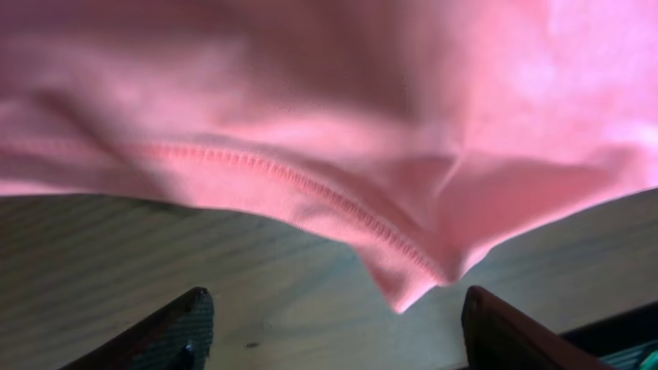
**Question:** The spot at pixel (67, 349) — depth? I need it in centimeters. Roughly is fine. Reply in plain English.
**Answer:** 14 centimetres from the camera.

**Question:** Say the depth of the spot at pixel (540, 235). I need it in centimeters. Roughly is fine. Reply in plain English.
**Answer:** 15 centimetres from the camera.

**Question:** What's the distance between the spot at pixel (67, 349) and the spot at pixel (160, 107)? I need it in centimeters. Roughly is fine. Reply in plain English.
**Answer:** Roughly 13 centimetres.

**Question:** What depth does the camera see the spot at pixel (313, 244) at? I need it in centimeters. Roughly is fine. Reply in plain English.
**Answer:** 13 centimetres, roughly.

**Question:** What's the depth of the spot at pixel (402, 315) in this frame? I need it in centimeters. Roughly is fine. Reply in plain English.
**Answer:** Close to 18 centimetres.

